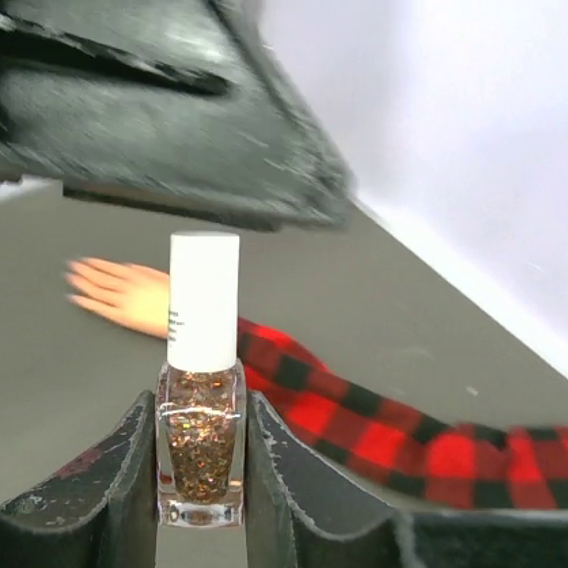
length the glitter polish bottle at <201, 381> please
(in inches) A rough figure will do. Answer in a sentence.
I make the glitter polish bottle at <201, 381> about 3 in.
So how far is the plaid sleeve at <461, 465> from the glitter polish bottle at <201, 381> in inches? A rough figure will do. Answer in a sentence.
It's about 17 in.
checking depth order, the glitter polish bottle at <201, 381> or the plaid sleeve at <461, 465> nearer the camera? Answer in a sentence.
The glitter polish bottle is the nearer one.
